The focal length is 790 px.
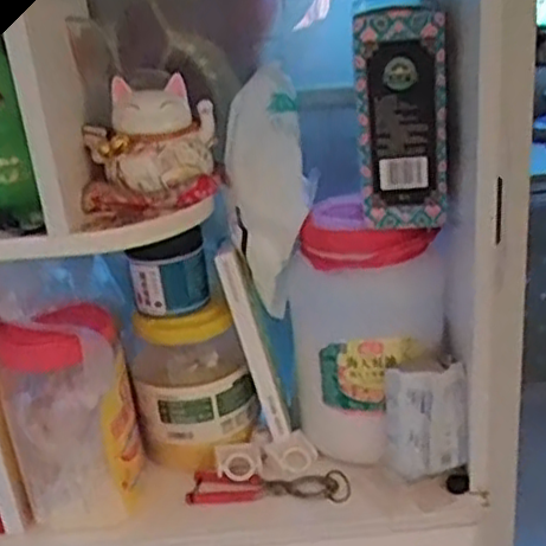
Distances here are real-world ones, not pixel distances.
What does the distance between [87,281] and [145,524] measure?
265 millimetres

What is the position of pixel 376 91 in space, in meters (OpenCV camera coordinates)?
(0.095, -0.166, 0.722)

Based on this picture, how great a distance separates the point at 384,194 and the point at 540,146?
5.391 feet

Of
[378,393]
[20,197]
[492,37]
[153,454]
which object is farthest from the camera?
[153,454]

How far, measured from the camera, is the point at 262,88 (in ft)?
2.476

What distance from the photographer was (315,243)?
0.814 m

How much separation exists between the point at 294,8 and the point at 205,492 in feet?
1.769

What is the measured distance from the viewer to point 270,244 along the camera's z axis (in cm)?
83.5

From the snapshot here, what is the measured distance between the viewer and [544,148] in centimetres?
220.0

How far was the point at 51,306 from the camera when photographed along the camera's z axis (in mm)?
810

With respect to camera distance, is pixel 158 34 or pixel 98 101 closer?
pixel 98 101

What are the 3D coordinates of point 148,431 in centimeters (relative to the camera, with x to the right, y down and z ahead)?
(-14.3, 18.4, 91.2)

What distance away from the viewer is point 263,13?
0.880 metres

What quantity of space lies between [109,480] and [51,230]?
0.900ft

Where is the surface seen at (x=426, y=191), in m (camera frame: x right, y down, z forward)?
(0.147, -0.078, 0.745)

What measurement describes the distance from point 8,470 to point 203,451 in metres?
0.206

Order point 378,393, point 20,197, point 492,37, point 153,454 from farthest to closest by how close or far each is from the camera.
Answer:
point 153,454, point 378,393, point 20,197, point 492,37

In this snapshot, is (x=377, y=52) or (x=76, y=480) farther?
(x=76, y=480)

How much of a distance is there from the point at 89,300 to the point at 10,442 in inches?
6.42

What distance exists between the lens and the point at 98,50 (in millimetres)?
769

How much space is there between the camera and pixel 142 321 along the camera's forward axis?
0.864 m

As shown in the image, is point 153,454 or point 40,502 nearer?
point 40,502

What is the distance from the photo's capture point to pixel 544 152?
7.222ft
